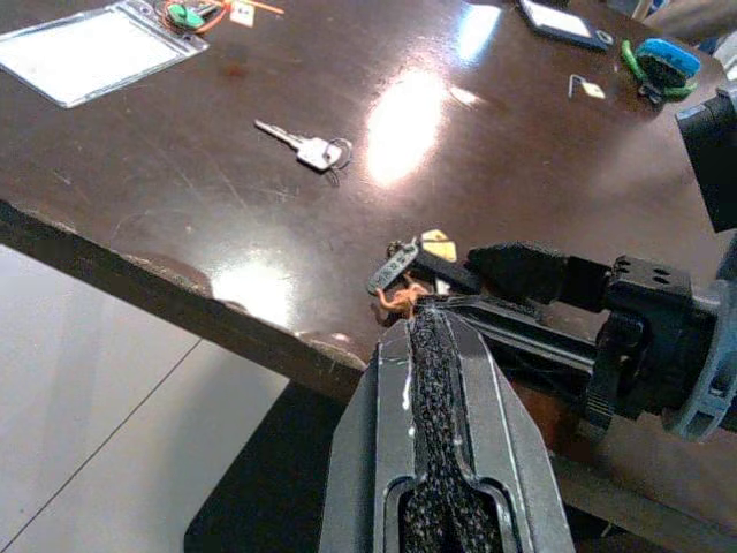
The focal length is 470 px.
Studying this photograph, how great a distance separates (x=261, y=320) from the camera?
200mm

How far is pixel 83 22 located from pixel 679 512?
0.410 meters

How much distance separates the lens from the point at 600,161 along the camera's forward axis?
1.249ft

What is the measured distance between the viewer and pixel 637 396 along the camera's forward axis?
0.179 meters

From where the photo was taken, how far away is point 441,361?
7.5 cm

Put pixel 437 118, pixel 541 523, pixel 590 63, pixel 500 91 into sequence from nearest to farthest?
pixel 541 523, pixel 437 118, pixel 500 91, pixel 590 63

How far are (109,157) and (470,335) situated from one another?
0.216 meters

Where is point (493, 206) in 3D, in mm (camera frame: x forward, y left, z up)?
(299, -76, 46)

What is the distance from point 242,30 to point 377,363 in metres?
0.328

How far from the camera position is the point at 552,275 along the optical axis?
0.753ft

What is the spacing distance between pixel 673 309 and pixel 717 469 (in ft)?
0.397

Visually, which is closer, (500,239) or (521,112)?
(500,239)

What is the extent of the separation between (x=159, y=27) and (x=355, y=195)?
17.7cm

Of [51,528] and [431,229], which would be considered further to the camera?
[51,528]

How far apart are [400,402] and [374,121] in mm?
275

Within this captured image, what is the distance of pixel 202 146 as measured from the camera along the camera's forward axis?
249mm

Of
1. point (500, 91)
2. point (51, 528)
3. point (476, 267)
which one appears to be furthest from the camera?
point (51, 528)

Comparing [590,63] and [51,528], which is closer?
[590,63]

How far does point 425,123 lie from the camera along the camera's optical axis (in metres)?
0.331

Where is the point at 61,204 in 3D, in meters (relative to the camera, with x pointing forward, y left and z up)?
(0.201, 0.136, 0.032)

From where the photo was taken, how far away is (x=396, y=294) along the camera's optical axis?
0.758 feet

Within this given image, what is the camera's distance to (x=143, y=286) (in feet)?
0.674

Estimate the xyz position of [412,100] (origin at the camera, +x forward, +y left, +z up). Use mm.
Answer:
(346, -29, 132)
